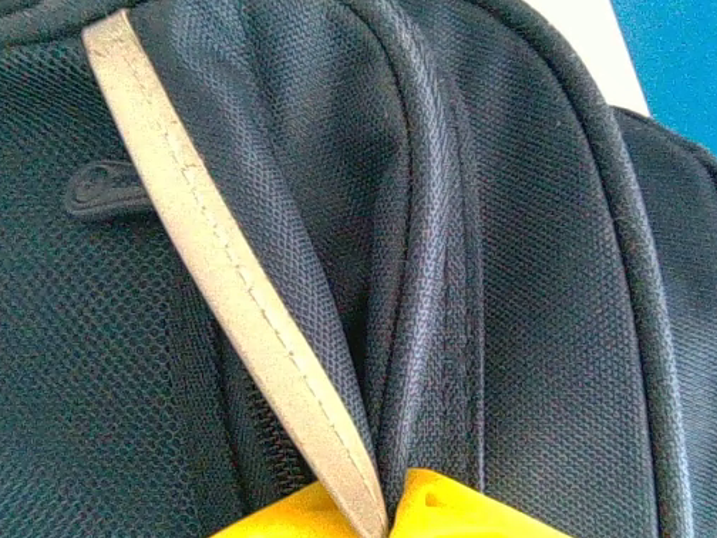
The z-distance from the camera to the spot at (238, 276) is 7.6 cm.
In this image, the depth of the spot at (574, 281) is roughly 10.3 cm.
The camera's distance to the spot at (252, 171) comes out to 8.5 cm.
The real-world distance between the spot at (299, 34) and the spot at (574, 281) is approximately 6.7 cm.
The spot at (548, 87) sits 11.1 cm from the camera.
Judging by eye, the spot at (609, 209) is 10.4 cm from the camera.
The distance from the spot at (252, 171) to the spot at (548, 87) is 6.3 cm.
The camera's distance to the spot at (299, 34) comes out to 10.1 cm.
